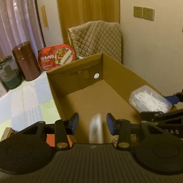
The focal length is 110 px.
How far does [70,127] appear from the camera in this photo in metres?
0.101

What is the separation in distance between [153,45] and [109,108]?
1.924ft

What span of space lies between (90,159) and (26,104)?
1.427 feet

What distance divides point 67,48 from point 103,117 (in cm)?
38.1

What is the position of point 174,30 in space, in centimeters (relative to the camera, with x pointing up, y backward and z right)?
(36.9, -40.0, 50.1)

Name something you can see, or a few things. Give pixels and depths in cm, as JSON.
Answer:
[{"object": "cardboard box", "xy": [95, 97], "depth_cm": 38.8}, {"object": "brown canister", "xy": [26, 61], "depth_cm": 42.9}, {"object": "desk", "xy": [25, 98], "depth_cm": 40.6}, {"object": "red meal tub", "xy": [57, 56], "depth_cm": 50.6}, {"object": "green jar", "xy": [9, 73], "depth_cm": 40.7}]

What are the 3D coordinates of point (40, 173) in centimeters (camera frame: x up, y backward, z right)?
(-4.0, -3.6, -2.5)

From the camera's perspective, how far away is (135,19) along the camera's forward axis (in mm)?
594

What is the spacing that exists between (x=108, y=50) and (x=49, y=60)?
1.411 feet

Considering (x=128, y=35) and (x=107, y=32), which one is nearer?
(x=107, y=32)

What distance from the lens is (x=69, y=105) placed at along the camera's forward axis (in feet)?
1.212

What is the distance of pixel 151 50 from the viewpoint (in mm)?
634

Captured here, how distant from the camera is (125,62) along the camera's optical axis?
2.988 feet

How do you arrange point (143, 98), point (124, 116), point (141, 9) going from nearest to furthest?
point (143, 98) → point (124, 116) → point (141, 9)

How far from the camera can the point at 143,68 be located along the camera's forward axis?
0.773m

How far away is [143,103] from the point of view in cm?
18.4

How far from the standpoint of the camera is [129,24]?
66.5 centimetres

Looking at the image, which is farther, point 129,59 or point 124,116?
point 129,59
